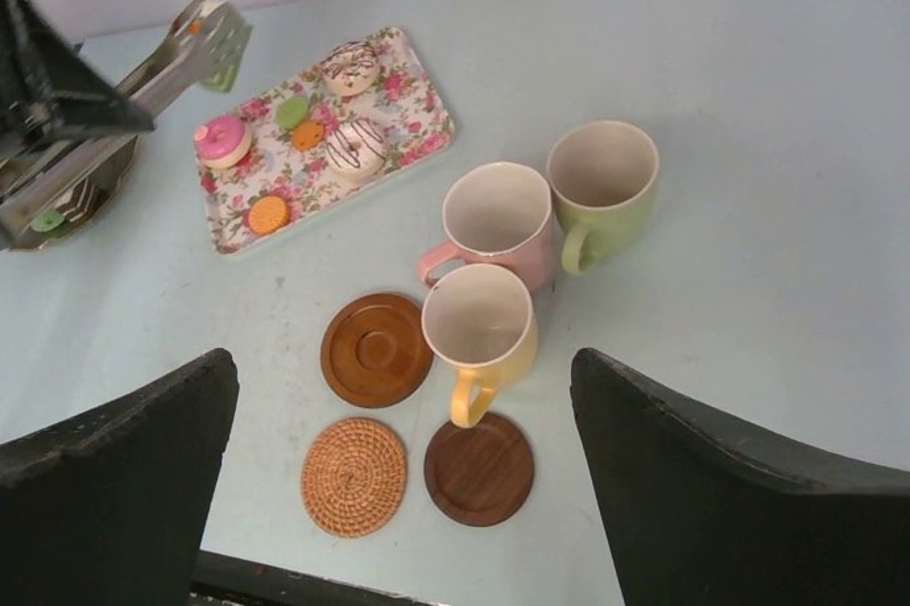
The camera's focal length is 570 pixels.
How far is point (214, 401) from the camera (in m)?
0.132
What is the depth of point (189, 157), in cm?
73.2
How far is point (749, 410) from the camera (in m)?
0.420
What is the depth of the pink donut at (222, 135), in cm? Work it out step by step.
Real size ≈ 6.6 cm
Edge pixels: (197, 151), (244, 124)
Size in pixels = √((244 − 197)² + (151 − 124)²) = 54 px
Depth = focal length × real size / size in pixels = 570 × 6.6 / 54 = 69.7 cm
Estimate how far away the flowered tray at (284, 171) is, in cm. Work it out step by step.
Real size ≈ 30.0 cm
Edge pixels: (206, 198), (430, 80)
Size in pixels = √((430 − 206)² + (198 − 80)²) = 253 px
Depth = focal length × real size / size in pixels = 570 × 30.0 / 253 = 67.6 cm
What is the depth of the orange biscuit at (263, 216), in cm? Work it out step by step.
Real size ≈ 4.8 cm
Edge pixels: (250, 223), (288, 204)
Size in pixels = √((288 − 250)² + (223 − 204)²) = 42 px
Depth = focal length × real size / size in pixels = 570 × 4.8 / 42 = 65.1 cm
